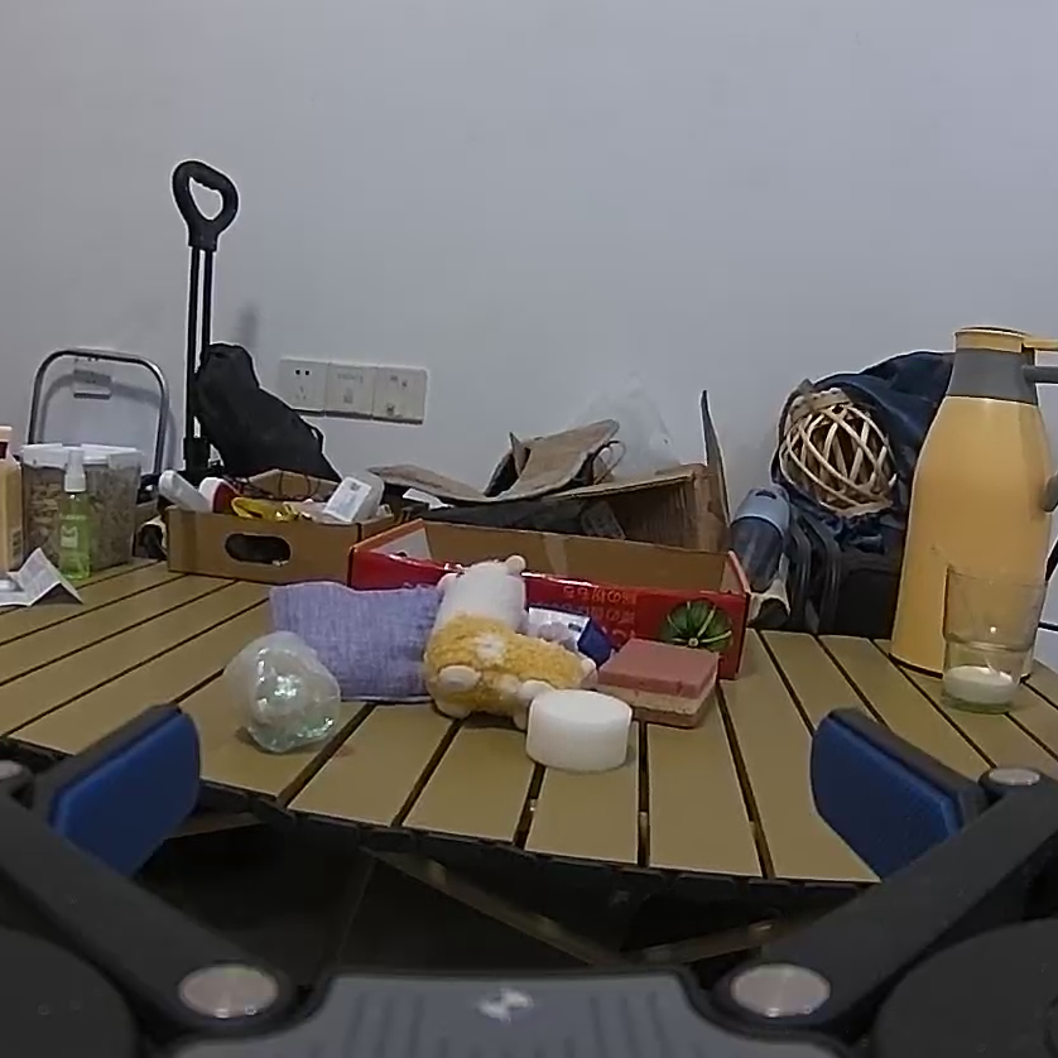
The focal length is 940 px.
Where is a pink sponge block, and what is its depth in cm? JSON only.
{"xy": [659, 668], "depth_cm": 63.6}
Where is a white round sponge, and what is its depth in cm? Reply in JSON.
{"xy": [577, 730], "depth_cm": 52.1}
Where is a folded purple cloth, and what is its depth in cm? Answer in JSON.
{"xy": [349, 638], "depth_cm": 60.5}
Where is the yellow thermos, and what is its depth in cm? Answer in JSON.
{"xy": [981, 498], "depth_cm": 73.5}
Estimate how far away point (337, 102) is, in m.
1.507
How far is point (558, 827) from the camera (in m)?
0.444
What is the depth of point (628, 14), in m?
1.433
